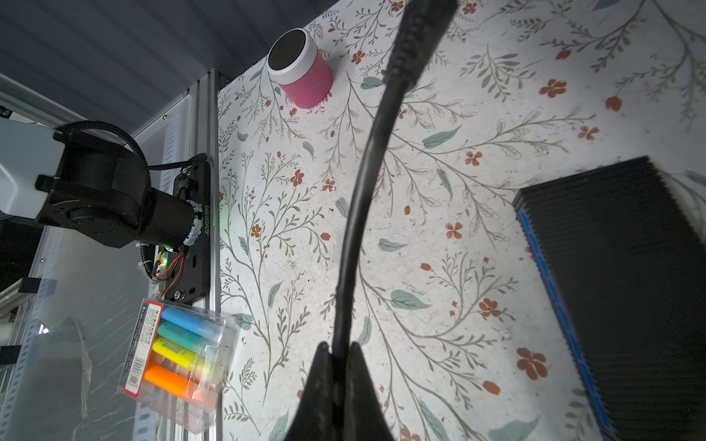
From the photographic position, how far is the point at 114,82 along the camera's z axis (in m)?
0.470

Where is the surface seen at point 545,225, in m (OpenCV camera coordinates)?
(0.129, 0.006, 0.155)

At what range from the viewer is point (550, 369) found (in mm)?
154

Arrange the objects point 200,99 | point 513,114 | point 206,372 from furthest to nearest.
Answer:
point 200,99 > point 206,372 > point 513,114

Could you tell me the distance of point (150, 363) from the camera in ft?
0.924

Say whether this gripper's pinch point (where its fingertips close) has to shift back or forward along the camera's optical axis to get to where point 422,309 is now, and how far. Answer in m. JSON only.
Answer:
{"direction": "forward", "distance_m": 0.101}

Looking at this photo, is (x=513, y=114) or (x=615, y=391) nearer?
(x=615, y=391)

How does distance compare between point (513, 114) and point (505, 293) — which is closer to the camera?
point (505, 293)

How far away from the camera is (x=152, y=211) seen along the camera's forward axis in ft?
0.949

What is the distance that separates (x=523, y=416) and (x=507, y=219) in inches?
4.72

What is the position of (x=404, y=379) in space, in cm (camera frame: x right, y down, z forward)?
(4.8, 11.6, 18.7)

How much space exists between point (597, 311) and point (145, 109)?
72.6cm

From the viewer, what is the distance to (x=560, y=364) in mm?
153

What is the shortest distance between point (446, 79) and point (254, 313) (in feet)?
0.987

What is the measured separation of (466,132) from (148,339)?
397 mm

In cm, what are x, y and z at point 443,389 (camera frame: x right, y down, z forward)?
(7.3, 11.5, 17.4)

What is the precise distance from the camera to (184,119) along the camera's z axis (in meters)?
0.471

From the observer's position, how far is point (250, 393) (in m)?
0.237

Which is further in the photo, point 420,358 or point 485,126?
point 485,126

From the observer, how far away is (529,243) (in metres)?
0.174

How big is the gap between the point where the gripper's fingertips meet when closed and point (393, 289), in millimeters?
125

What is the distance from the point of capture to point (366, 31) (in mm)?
322

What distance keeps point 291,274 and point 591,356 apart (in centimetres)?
22.4

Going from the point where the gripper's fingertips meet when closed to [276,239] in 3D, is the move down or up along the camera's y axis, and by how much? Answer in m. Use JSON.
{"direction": "up", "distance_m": 0.024}

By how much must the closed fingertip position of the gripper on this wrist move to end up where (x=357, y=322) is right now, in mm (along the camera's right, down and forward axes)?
(16, 36, 119)

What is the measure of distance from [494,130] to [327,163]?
0.164 m

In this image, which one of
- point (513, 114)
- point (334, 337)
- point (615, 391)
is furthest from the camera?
point (513, 114)
